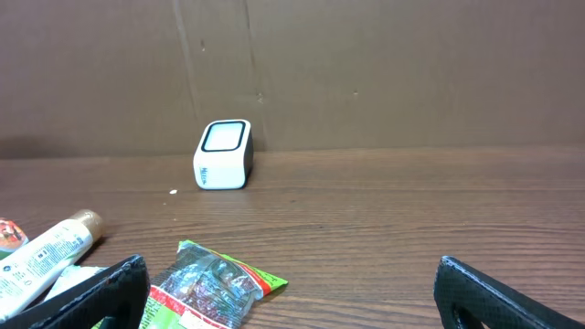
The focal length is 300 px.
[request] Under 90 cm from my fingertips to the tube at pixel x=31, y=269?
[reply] yes
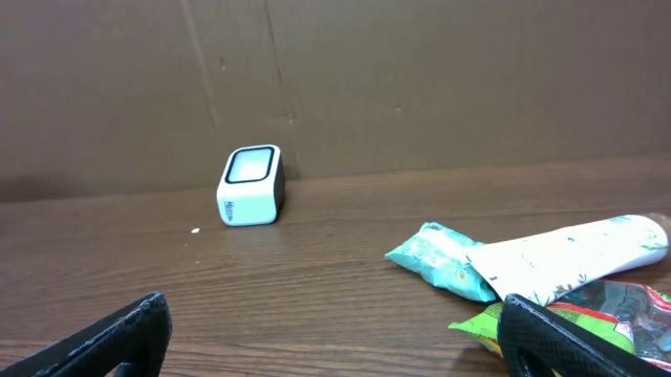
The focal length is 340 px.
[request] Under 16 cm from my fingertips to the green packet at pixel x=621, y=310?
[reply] no
